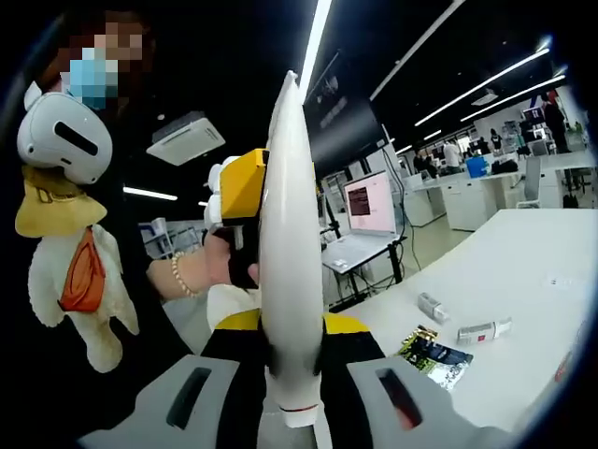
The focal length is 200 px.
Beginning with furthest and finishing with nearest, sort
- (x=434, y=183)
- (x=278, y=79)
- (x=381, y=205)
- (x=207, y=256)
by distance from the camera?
(x=434, y=183) → (x=278, y=79) → (x=381, y=205) → (x=207, y=256)

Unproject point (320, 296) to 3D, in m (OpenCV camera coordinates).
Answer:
(0.011, 0.030, 0.079)

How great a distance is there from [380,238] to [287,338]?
70.7 centimetres

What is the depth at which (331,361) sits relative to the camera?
6.2cm

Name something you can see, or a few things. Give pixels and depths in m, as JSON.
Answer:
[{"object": "white tube", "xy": [290, 234], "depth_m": 0.076}, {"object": "dark sachet", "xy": [434, 354], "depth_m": 0.242}]

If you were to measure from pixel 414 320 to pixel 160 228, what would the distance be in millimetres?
6039

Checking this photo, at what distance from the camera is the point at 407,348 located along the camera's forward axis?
0.982 ft

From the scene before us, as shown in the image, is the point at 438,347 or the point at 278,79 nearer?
the point at 438,347

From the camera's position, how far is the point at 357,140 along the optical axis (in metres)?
0.565

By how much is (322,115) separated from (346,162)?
8.45 inches

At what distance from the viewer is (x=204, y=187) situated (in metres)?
5.149

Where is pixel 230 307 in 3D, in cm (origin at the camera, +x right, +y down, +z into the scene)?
(-20.9, 26.6, 57.9)

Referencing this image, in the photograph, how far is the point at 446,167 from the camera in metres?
3.703

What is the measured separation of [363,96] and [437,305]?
0.591 m

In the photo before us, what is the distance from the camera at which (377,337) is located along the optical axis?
0.384m

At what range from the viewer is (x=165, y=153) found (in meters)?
2.328

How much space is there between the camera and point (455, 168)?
3.470 m
